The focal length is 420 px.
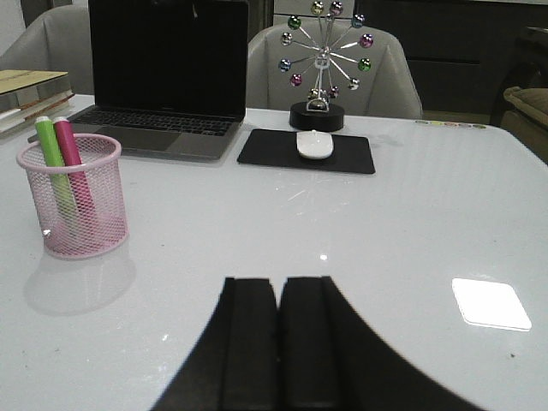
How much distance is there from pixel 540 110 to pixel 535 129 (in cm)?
6.2

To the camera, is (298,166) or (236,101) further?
(236,101)

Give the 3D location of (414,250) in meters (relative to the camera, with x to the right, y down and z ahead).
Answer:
(0.153, 0.058, 0.450)

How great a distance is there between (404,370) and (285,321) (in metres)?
0.030

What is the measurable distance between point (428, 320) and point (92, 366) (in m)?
0.267

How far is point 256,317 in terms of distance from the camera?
0.098 metres

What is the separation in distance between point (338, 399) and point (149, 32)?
0.818 meters

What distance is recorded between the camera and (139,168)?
0.603 meters

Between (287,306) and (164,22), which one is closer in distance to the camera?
(287,306)

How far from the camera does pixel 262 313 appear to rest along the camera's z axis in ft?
0.325

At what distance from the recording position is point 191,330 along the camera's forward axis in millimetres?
337

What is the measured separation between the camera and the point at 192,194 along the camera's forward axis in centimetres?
53.9

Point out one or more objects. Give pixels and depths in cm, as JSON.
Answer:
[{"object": "mouse", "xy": [314, 143], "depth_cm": 66.3}]

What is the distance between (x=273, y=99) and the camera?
41.11 inches

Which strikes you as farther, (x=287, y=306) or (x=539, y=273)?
(x=539, y=273)

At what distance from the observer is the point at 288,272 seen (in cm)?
40.8

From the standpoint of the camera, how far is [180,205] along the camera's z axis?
51.3cm

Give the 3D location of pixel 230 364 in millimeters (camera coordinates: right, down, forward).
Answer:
(-8, 33, 83)
